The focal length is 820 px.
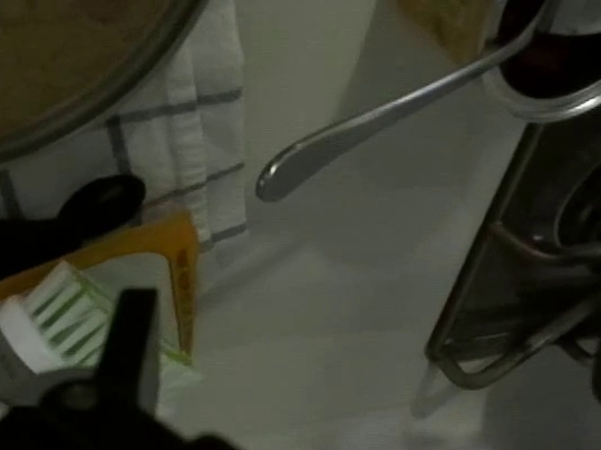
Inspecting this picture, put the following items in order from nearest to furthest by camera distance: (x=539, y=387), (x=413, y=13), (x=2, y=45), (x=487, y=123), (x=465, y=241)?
(x=2, y=45) → (x=413, y=13) → (x=487, y=123) → (x=465, y=241) → (x=539, y=387)

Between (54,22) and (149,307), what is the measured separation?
0.362 feet

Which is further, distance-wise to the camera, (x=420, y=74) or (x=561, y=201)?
(x=561, y=201)

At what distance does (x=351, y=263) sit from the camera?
413 millimetres

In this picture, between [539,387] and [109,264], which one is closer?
[109,264]

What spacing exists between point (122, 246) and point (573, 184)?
28.1 centimetres

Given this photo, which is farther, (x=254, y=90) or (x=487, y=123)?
(x=487, y=123)

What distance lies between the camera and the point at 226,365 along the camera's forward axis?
0.42 m

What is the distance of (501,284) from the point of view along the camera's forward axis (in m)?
0.47

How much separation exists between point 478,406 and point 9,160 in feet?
1.32

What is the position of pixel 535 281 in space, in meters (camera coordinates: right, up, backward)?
(0.133, -0.032, -0.480)

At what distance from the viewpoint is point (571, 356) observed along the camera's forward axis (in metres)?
0.56

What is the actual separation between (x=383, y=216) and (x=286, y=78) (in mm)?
104

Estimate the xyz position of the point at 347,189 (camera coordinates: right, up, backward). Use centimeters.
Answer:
(2.1, 1.6, -37.9)

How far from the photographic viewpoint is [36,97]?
231mm

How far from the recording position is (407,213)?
1.339 ft

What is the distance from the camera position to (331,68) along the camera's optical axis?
33.2cm

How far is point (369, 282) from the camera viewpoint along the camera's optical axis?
42.9 centimetres

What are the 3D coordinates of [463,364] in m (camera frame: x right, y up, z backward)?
(0.096, -0.083, -0.497)

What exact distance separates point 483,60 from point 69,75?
133 mm

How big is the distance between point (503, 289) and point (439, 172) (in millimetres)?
110

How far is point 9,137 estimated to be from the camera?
0.762 ft

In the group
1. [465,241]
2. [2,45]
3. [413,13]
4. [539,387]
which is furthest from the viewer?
[539,387]
